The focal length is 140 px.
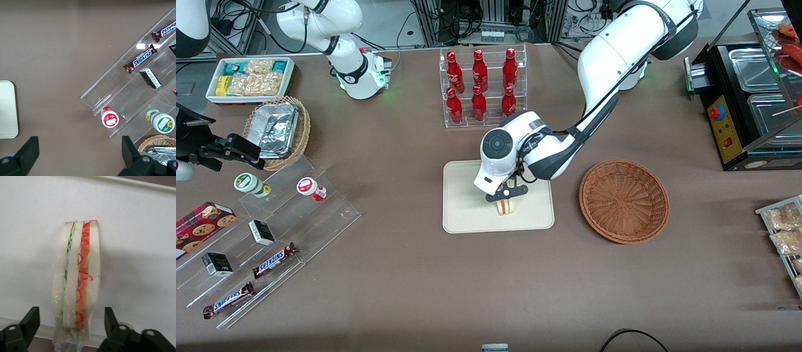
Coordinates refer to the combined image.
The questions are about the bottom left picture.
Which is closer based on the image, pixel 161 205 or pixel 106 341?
pixel 106 341

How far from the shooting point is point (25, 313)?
24.8 centimetres

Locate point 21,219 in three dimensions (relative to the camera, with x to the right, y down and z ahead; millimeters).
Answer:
(-97, -65, 204)

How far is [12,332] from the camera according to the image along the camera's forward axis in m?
0.103

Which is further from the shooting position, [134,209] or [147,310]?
[147,310]

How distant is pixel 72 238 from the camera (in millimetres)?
173

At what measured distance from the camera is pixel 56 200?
0.196 m

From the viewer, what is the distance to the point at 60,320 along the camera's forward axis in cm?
14.7

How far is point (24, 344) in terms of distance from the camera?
0.084 m

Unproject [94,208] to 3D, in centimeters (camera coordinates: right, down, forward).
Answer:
(0.9, -7.6, 19.7)

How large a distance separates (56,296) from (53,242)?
0.094 m

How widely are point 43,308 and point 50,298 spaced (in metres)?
0.024

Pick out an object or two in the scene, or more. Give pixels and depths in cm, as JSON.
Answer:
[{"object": "sandwich", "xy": [77, 275], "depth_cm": 14.9}, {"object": "tray", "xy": [148, 249], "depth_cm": 21.0}]

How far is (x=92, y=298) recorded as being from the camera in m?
0.144

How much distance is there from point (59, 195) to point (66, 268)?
0.356 feet

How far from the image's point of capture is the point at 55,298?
0.481 feet

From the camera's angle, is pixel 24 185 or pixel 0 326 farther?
pixel 0 326

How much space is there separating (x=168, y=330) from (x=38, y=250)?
0.255 metres
